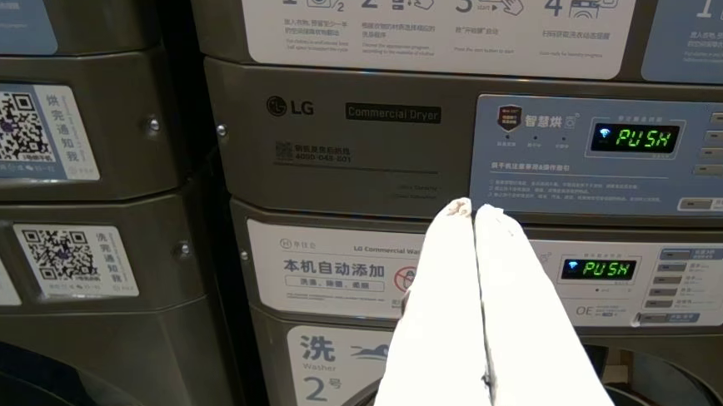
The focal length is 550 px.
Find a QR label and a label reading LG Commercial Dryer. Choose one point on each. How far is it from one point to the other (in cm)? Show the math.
QR label: pixel (76, 253), depth ≈ 53.3 cm
Label reading LG Commercial Dryer: pixel (506, 13), depth ≈ 39.6 cm
Difference in the image plane ≈ 43.8 cm
Depth difference = 53.3 - 39.6 = 13.7 cm
Distance = √(difference in the image plane² + depth difference²) = √(43.8² + 13.7²) = 45.9 cm
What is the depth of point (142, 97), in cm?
46.9
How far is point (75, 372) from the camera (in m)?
0.64
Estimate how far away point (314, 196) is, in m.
0.49
